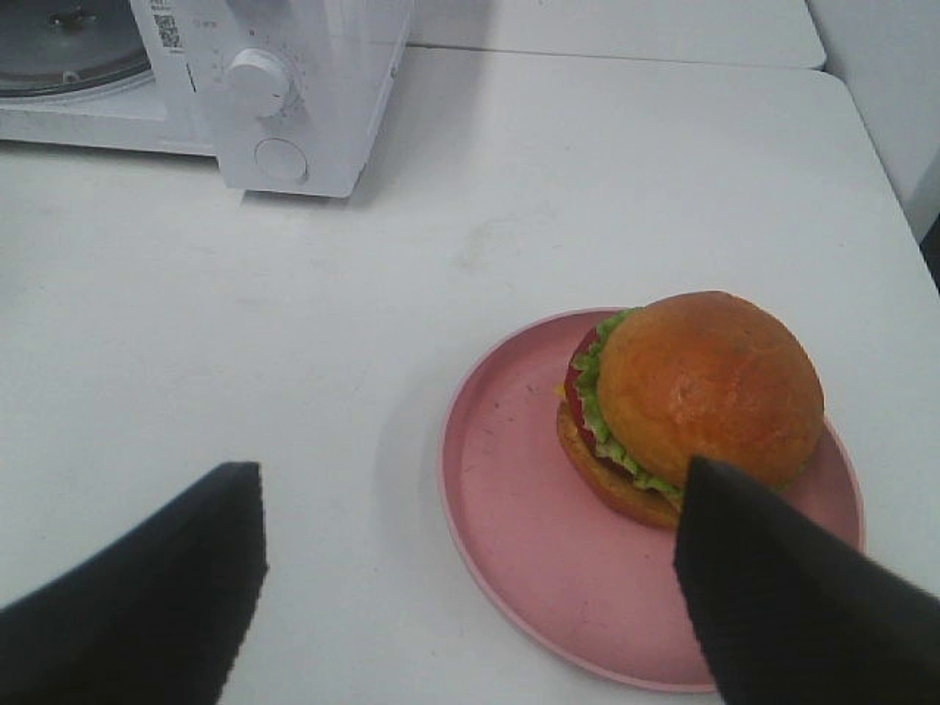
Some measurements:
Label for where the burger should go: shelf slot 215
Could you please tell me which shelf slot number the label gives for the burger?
The label gives shelf slot 215 for the burger.

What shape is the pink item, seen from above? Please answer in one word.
Round

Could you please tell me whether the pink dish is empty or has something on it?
Has something on it

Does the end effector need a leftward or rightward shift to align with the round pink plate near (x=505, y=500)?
right

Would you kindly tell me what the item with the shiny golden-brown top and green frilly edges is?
It is a burger, possibly a toy one, with lettuce in a bun.

